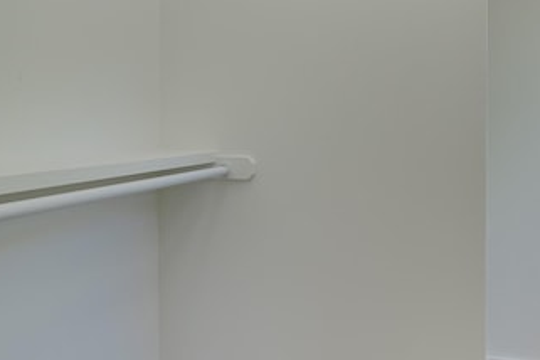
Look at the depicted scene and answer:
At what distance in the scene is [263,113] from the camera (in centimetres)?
156

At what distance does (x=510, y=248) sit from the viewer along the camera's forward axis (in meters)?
1.95

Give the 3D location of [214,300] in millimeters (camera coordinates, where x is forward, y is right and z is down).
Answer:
(1725, -175, 422)

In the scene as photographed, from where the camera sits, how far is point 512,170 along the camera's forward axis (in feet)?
6.23

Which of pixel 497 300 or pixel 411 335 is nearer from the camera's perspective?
pixel 411 335

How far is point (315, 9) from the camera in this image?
1.42 m

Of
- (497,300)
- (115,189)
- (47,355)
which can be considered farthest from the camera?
(497,300)

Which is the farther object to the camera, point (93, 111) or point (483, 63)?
point (93, 111)

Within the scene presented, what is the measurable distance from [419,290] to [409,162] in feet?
1.35

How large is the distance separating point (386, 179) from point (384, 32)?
0.48 metres

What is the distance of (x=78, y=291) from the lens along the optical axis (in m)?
1.52

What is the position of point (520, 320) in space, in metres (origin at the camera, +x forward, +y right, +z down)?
(1.96, 1.19, 0.66)

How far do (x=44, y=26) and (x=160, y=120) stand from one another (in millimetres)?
511

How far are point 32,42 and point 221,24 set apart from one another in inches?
22.4

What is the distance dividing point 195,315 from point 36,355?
51cm

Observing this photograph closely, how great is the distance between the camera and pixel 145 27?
5.41 ft

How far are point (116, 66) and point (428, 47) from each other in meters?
1.04

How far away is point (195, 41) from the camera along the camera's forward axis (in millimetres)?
1642

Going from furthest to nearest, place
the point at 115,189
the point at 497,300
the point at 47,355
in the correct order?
1. the point at 497,300
2. the point at 47,355
3. the point at 115,189

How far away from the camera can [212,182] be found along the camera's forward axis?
5.49 feet

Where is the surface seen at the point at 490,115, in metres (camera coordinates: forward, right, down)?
(1.92, 1.07, -0.31)

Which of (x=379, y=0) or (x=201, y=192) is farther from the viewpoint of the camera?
(x=201, y=192)

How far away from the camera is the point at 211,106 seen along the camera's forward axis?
165 cm
